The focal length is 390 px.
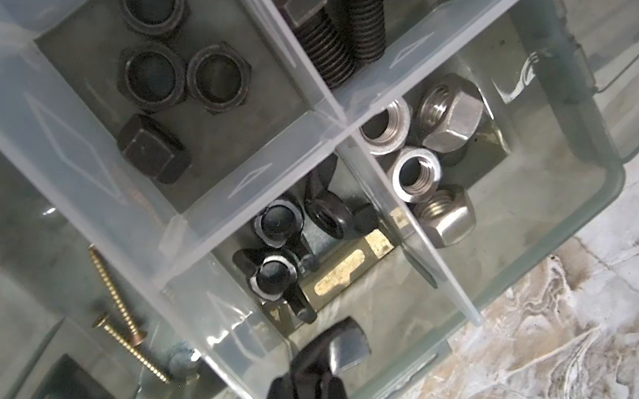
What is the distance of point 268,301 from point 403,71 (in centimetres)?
10.4

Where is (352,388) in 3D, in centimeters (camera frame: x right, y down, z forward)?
(1.1, 6.0, 13.5)

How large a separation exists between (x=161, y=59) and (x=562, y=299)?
21.2cm

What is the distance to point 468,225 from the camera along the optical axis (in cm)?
14.8

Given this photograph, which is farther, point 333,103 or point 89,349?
point 89,349

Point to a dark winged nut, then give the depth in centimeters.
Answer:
(338, 345), 9.6 centimeters

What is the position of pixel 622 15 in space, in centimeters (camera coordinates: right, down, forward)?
(13.1, -7.4, 16.8)

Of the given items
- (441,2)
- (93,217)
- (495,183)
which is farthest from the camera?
(495,183)

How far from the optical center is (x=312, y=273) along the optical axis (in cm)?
16.5

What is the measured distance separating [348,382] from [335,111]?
9.0 centimetres

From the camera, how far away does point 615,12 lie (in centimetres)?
16.6

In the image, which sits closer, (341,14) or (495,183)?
(341,14)

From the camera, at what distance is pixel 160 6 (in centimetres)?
12.7

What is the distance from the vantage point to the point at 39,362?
5.10 inches

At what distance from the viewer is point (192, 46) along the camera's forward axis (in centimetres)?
13.6

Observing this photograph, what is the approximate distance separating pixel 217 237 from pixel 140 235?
26 millimetres

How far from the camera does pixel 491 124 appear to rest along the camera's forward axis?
16.7cm

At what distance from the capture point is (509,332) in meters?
0.200
